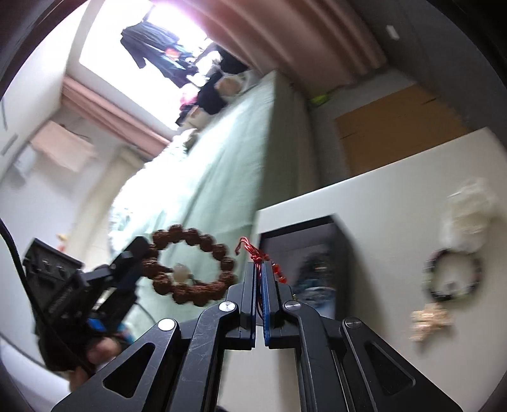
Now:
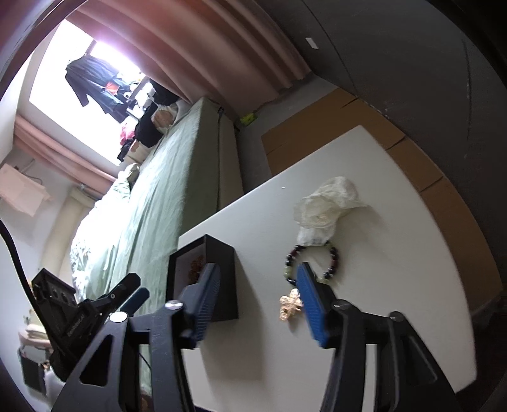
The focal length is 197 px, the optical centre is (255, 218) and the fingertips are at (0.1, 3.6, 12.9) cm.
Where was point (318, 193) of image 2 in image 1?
[468, 191]
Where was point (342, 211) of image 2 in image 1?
[486, 218]
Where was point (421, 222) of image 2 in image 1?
out of view
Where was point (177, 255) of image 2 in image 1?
[270, 235]
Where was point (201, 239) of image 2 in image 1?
[317, 221]
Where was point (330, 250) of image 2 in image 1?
[471, 261]
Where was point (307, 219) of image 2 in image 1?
[454, 220]
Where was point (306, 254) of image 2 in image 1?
[447, 261]
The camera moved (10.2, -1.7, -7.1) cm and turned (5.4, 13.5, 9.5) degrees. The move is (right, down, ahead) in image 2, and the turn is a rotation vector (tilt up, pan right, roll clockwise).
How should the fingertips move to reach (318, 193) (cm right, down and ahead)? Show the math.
Same point in image 1: (468, 191)
Lens distortion: too large to triangulate
Estimated depth: about 23.9 cm
Right of the camera: about 7.9 cm
Down from the camera: about -3.2 cm
Offset = (right, down, depth) - fingertips = (7.9, -3.2, 23.9) - (0.1, 3.6, 12.9) = (7.8, -6.8, 11.0) cm
Between the fingers? no
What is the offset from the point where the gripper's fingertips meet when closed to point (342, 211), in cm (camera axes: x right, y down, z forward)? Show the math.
Same point in image 1: (486, 218)
Lens distortion: too large to triangulate
Estimated depth: about 20.4 cm
Right of the camera: about 9.6 cm
Down from the camera: about -0.7 cm
Offset = (right, down, depth) - fingertips = (9.6, -0.7, 20.4) - (0.1, 3.6, 12.9) = (9.5, -4.3, 7.5) cm
Between the fingers? no
